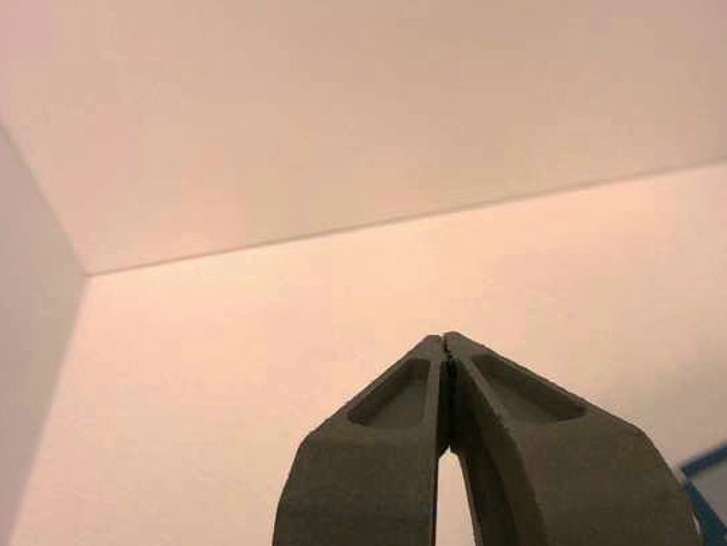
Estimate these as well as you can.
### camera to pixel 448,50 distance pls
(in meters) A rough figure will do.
0.55 meters

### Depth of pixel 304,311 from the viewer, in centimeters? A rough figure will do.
62 centimeters

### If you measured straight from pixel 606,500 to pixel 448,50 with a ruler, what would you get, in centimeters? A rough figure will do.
55 centimeters

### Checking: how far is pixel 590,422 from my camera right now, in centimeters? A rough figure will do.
8 centimeters

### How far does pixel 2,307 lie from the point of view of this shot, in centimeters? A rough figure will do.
52 centimeters

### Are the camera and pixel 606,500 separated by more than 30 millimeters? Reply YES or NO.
YES

